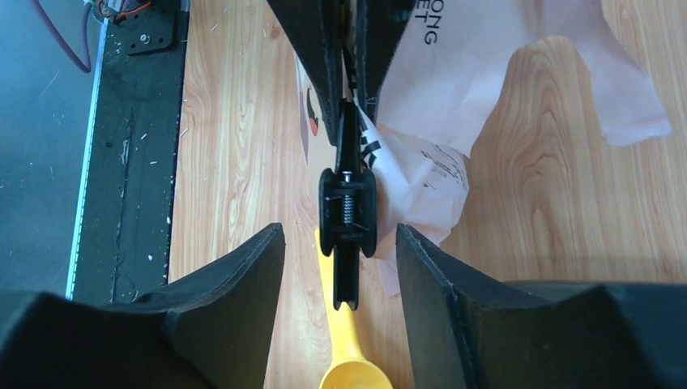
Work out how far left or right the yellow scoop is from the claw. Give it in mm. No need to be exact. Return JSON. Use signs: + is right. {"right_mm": 15}
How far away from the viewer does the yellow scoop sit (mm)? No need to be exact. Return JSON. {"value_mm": 266}
